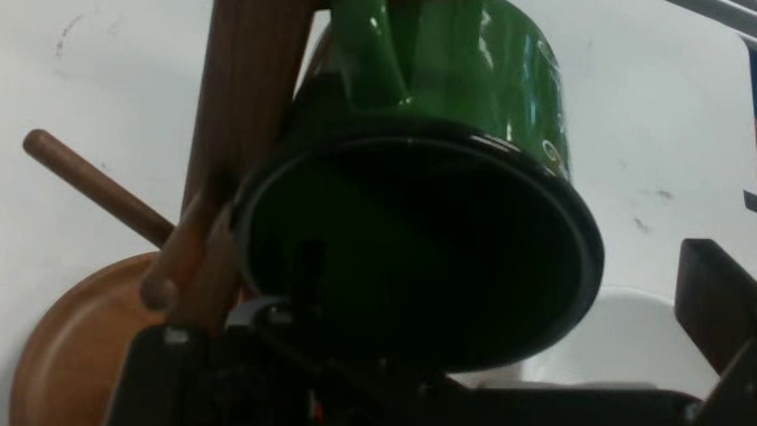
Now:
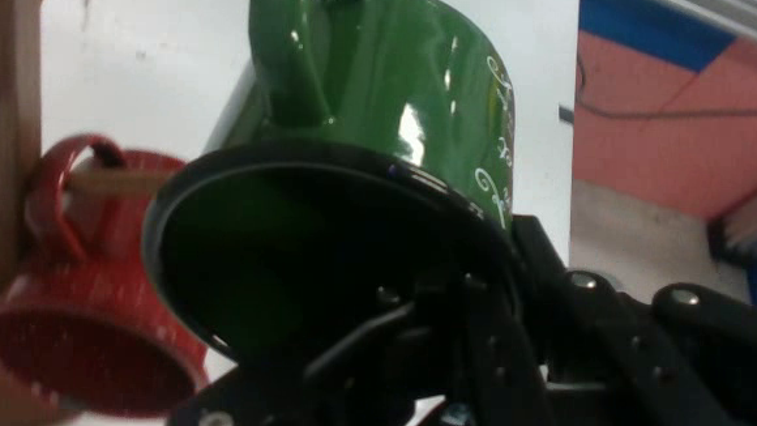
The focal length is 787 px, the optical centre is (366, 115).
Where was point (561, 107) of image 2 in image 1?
[746, 192]
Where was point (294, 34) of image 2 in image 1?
moved
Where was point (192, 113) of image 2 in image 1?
hidden
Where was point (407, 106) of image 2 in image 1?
moved
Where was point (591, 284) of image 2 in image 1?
on the gripper
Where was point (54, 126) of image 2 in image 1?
hidden
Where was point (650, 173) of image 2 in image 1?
out of view
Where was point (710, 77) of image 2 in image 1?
out of view
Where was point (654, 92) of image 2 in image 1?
out of view
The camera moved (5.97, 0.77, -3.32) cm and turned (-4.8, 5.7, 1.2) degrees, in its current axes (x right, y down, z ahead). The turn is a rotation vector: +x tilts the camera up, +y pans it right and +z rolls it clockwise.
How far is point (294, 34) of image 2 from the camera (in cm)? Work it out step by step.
Same point in image 1: it moved, so can't triangulate
Estimated depth ≈ 13.0 cm
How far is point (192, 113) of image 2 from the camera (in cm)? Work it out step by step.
Same point in image 1: hidden, so can't triangulate
Estimated depth ≈ 53.4 cm
